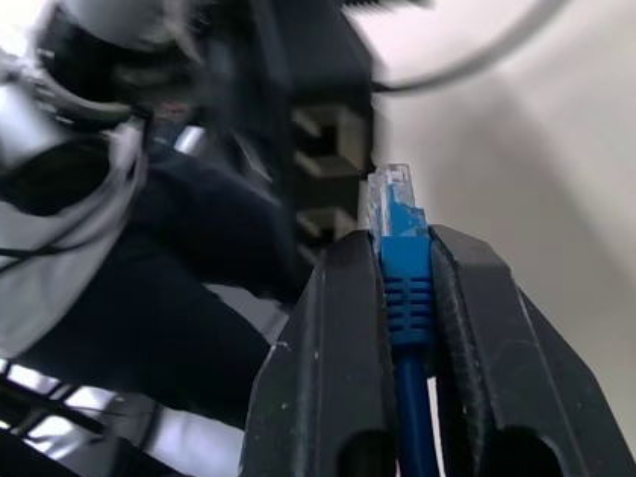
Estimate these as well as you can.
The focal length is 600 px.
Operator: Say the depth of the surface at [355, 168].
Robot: The surface at [355, 168] sits about 0.132 metres away.
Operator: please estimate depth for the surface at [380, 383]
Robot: The surface at [380, 383] sits about 0.064 metres away.
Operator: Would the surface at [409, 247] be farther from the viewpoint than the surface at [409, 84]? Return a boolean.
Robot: false
